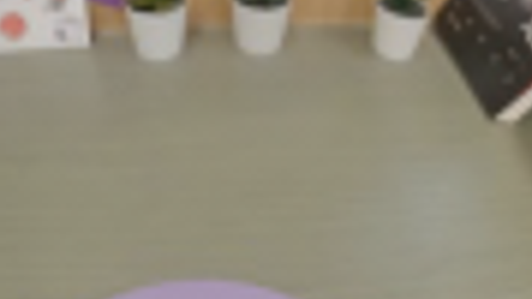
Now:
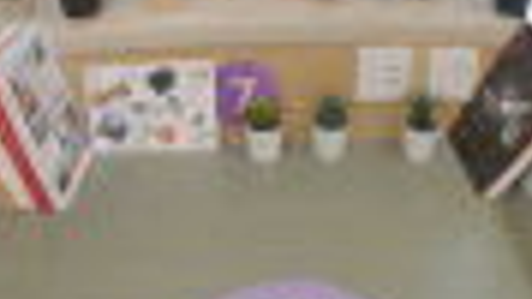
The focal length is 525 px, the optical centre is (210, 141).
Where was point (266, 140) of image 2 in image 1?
[160, 27]
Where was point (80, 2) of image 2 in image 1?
out of view
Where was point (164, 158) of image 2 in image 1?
[11, 62]
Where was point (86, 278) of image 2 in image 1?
out of view
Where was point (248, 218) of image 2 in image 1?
[128, 157]
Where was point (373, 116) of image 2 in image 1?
out of view
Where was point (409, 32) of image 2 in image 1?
out of view
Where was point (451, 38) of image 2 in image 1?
out of view
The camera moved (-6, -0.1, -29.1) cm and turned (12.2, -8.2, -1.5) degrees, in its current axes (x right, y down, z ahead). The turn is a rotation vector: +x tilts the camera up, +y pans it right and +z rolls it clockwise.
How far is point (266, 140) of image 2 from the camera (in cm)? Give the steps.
In image 1: (160, 27)
Lens distortion: small
Without the rotation = (160, 27) rotated by (-12.2, 8.2, 1.5) degrees = (237, 141)
Shift in x = 237 - 266 = -29 px
Pixels from centre = 237 - 210 = 27 px
Depth = (focal length * move right - pixels from centre * move ahead) / shift = (525 * (-6) - 27 * (-29.1)) / (-29) = (-3150 - (-785.7)) / (-29) = -2364.3 / (-29) = 81.5 cm
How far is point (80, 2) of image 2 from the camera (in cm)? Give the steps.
In image 1: out of view, so can't triangulate
Estimated depth ≈ 82.7 cm
